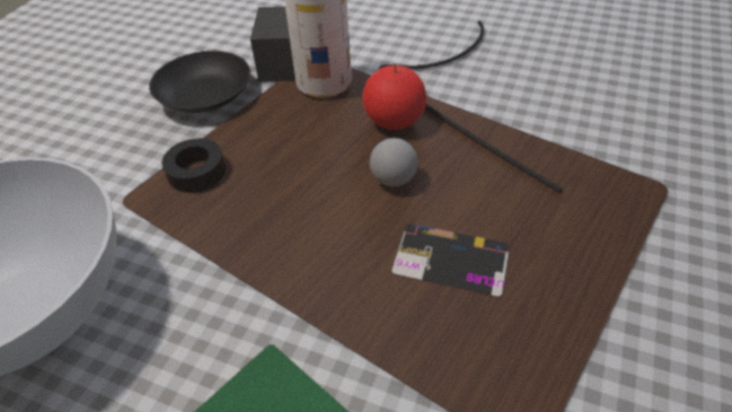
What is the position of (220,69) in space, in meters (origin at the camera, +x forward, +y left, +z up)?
(0.645, 0.166, 0.156)

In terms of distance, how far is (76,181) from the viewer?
44.9 centimetres

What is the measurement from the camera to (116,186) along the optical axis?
0.534m

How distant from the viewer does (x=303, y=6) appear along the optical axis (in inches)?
21.01

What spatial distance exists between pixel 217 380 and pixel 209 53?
1.291ft

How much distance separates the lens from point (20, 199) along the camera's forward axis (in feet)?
1.523

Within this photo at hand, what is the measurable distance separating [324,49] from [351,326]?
11.31 inches

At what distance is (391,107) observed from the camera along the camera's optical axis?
53.6 centimetres

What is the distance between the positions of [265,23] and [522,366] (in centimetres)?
44.4

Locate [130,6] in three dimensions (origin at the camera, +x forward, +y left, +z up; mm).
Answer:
(779, 326, 276)

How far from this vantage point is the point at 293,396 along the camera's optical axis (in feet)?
1.164

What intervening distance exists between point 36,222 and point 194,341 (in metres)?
0.179

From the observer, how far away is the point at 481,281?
1.457ft

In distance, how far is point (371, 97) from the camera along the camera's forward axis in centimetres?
54.2

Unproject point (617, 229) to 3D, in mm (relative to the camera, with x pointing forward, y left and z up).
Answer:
(477, -209, -20)

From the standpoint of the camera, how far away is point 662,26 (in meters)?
0.696
